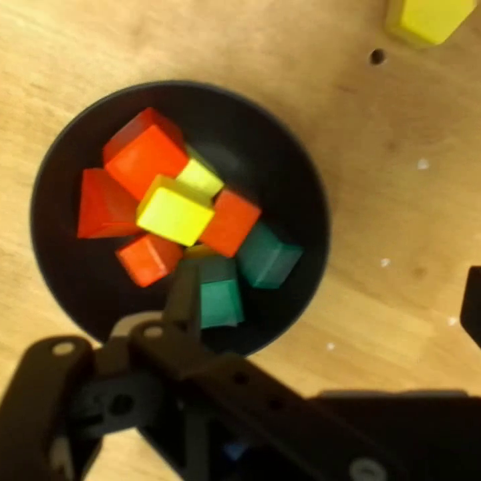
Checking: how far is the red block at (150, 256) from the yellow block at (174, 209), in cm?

4.5 centimetres

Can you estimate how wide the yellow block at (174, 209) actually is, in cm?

3.9 centimetres

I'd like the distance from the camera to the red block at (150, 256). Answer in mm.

313 millimetres

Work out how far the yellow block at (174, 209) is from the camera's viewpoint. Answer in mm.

283 millimetres

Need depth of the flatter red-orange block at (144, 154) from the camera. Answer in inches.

11.2 inches

